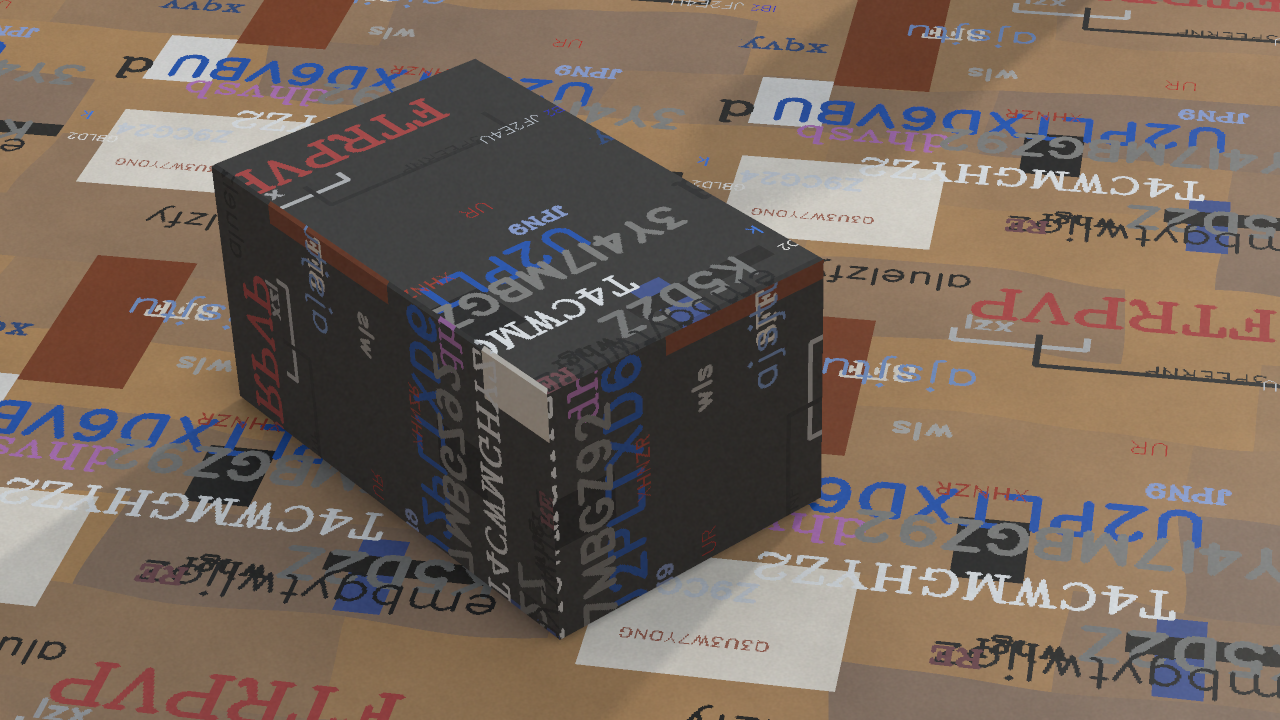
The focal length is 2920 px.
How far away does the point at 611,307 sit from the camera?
2.123ft

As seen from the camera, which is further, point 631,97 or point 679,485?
point 631,97

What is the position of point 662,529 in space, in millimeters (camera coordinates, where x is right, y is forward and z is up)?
(5, 666, -39)

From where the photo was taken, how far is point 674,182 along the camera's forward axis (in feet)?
2.268

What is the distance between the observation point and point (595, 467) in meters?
0.641

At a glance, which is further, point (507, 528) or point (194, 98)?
point (194, 98)

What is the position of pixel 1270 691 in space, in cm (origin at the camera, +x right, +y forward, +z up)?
(13.8, 63.9, -7.2)

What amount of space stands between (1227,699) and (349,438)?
216 millimetres

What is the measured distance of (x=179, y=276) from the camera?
792 mm

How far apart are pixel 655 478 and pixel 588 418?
31mm

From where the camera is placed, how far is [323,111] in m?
0.866

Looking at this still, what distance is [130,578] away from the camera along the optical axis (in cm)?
68.3

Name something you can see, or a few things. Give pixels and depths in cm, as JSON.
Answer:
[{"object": "box", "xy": [525, 338], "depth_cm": 63.8}]

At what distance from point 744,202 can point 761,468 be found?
153 millimetres

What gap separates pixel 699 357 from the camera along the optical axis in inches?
25.54

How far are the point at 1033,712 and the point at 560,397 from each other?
124 millimetres

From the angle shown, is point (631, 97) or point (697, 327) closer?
point (697, 327)

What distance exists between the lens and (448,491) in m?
0.673
